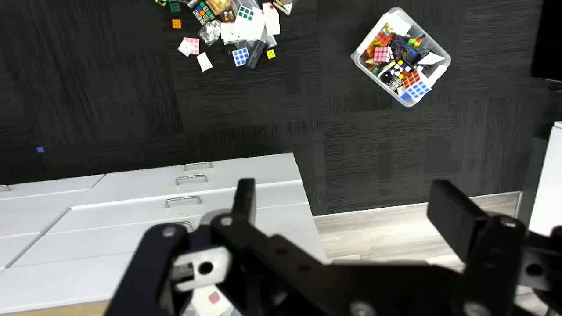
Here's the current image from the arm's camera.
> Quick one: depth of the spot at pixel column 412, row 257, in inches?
71.7in
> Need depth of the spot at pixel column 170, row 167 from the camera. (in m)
1.366m
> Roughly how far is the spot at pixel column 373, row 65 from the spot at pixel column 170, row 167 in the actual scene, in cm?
97.1cm
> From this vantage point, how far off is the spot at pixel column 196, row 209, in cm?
100.1cm
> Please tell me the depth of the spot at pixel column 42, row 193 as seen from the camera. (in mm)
1248mm
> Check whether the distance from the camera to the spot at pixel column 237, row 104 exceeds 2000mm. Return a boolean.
false
